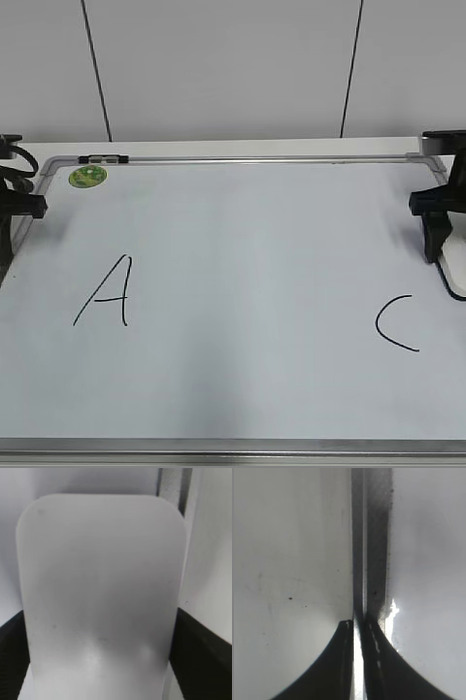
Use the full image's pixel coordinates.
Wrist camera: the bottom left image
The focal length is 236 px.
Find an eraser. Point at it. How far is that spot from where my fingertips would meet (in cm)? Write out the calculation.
Where the fingertips would meet: at (99, 624), depth ~ 12.1 cm
Eraser: at (101, 594), depth ~ 9.4 cm
Ahead = object depth - fingertip depth = 9.4 - 12.1 = -2.7 cm
Right of the fingertips ~ 0.1 cm
Down from the fingertips ~ -1.8 cm
Total distance = sqrt(ahead**2 + right**2 + down**2) = sqrt((-2.7)**2 + 0.1**2 + (-1.8)**2) = 3.2 cm
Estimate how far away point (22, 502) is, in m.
0.11
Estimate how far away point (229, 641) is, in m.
0.16
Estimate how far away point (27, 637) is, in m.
0.11
